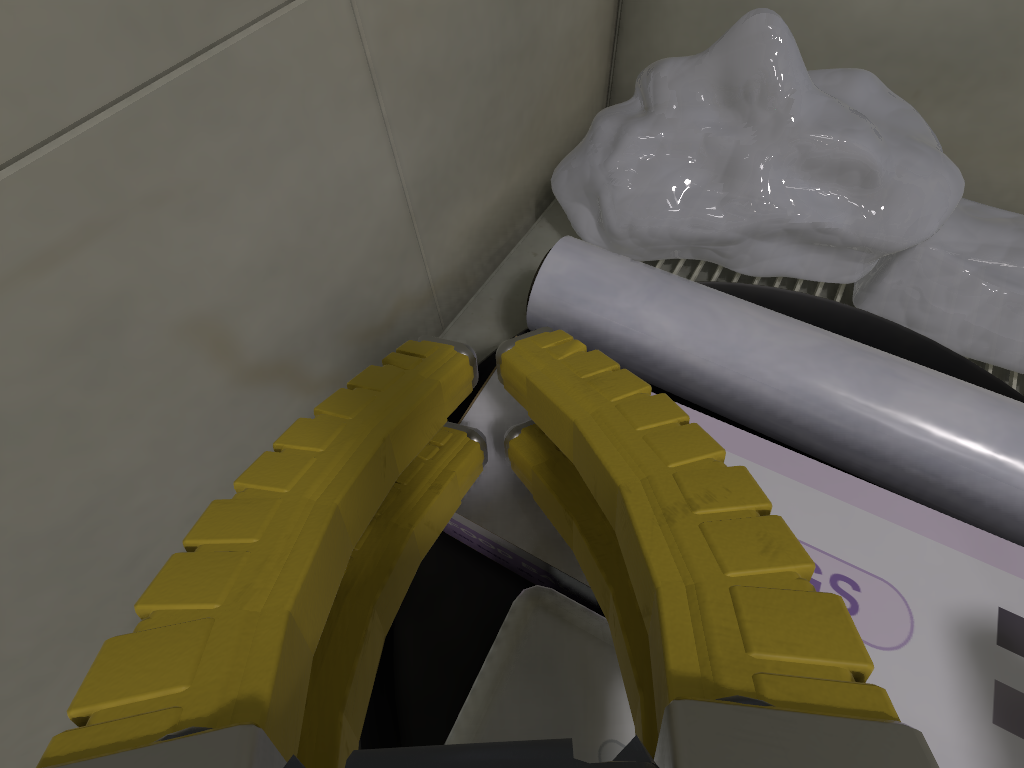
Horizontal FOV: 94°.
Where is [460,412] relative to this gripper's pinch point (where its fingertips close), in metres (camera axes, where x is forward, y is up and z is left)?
(0.095, -0.008, 0.020)

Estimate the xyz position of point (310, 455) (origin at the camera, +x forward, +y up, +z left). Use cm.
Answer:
(9.5, -1.4, 4.0)

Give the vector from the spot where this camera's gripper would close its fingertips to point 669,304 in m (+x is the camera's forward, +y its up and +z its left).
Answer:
(0.050, 0.038, -0.071)

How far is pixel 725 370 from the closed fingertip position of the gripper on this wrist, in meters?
0.100

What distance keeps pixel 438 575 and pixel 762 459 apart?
0.455 feet

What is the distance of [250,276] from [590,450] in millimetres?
144

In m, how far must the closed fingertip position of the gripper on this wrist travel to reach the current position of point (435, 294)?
0.156

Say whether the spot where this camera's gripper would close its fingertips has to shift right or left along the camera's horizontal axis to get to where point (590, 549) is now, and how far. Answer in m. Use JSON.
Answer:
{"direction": "right", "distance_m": 0.024}

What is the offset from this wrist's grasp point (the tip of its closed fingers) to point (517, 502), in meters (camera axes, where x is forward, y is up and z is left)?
(0.017, -0.034, -0.008)

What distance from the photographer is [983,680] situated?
5.19 inches

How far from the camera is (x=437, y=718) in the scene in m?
0.183

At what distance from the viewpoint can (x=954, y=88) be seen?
26.6cm

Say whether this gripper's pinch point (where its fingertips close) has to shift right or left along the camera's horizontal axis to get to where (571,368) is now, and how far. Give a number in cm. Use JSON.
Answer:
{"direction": "right", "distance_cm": 2.1}

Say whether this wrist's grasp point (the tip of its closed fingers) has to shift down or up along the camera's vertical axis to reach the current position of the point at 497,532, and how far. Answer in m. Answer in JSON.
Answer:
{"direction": "down", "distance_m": 0.043}

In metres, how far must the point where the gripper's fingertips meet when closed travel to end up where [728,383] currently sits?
0.102

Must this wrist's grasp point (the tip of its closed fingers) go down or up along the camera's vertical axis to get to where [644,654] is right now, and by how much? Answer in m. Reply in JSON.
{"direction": "down", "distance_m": 0.044}

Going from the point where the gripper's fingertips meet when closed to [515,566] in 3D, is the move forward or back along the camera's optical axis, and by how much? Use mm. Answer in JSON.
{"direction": "forward", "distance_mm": 46}

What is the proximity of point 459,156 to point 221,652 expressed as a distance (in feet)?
0.784

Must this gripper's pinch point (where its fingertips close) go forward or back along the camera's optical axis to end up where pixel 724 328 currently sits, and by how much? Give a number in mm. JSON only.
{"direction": "forward", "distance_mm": 43}

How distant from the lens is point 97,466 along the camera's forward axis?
155mm
